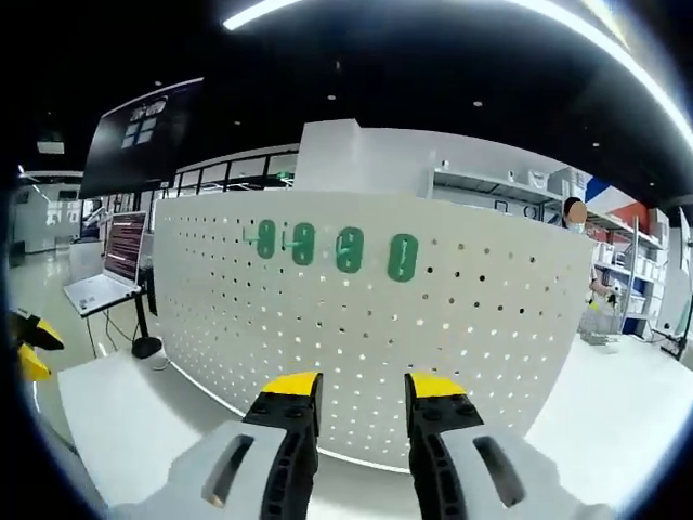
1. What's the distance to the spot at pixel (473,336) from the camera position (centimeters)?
Approximately 19.7 centimeters.
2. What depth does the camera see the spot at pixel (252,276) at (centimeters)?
Approximately 25.5 centimeters.
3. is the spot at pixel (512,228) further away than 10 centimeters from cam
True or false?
True.
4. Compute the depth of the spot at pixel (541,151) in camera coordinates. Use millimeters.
Approximately 2015 millimeters.
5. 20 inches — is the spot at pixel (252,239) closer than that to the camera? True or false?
True.
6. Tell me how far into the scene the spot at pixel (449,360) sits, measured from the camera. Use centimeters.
Approximately 20.5 centimeters.
